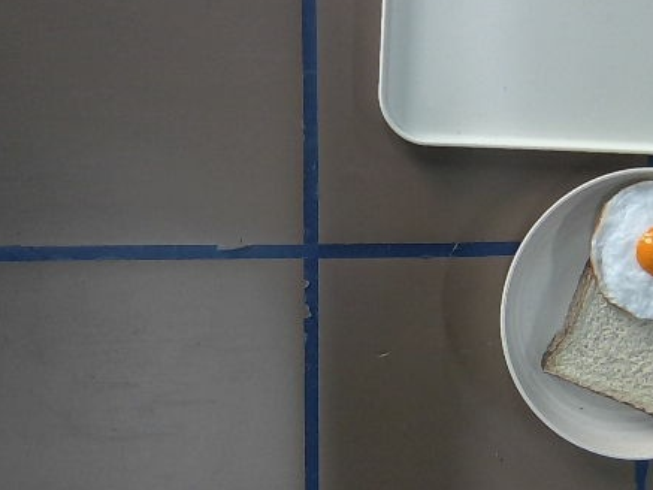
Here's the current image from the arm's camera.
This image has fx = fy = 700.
[request] Tell me how far it is between the surface at column 480, row 262 and the surface at column 174, row 73.
[reply] About 0.244 m.
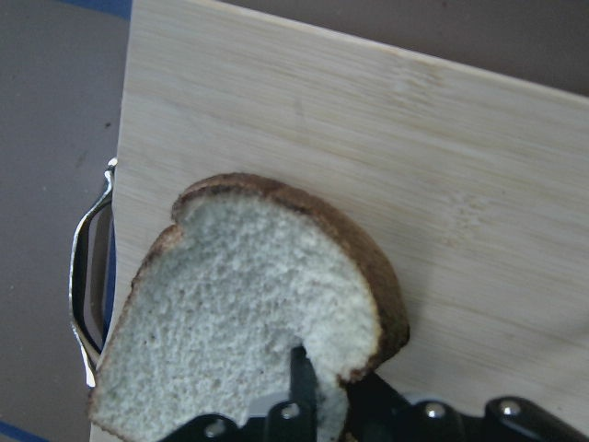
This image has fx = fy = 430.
[request] Tell me how far it is between the surface at column 570, row 276 and the surface at column 366, row 172.
[reply] About 0.074 m.
